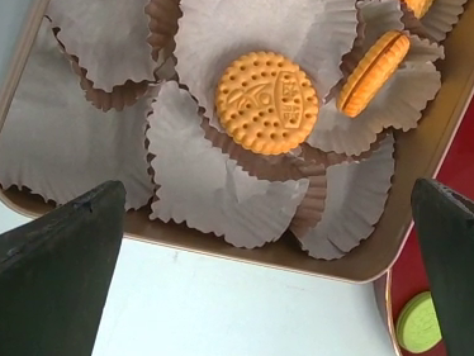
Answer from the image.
1. Turn this picture upside down. Is the round orange biscuit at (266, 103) then on the right or left of the pale paper cup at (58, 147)?
left
2. If every pixel's x is replaced by image width minus x, does the pale paper cup then sit to the right or left of the round orange biscuit?
right
